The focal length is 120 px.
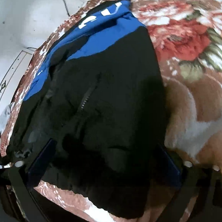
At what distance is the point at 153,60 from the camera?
13.3 cm

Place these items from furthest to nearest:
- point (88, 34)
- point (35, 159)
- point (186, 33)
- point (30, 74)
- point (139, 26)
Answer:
point (30, 74) > point (88, 34) > point (139, 26) > point (186, 33) > point (35, 159)

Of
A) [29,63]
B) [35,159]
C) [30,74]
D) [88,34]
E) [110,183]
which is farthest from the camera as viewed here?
[29,63]

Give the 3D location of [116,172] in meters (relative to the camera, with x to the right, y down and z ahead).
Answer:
(0.005, 0.055, 0.094)

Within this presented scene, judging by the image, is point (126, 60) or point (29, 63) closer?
point (126, 60)

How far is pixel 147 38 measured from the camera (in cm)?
15.7

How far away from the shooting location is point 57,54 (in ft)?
1.095

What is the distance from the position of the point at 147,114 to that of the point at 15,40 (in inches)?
70.57

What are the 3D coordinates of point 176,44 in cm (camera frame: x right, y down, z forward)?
(9.3, -9.1, 12.5)

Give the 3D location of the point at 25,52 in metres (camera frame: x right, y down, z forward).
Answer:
(-1.091, -0.754, 1.066)

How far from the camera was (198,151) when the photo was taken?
0.238ft

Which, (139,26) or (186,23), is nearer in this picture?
(186,23)

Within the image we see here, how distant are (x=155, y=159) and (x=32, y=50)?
67.32 inches

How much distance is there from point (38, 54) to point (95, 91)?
1224mm

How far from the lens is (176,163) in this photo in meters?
0.066

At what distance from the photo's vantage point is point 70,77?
0.763 ft

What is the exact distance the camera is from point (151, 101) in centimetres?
11.2

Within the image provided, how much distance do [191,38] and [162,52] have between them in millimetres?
56

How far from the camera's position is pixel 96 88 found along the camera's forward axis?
0.169m

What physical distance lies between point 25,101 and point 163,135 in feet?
1.734

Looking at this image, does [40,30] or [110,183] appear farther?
[40,30]

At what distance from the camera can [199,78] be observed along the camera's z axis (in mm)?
91

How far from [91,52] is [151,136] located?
0.776 ft
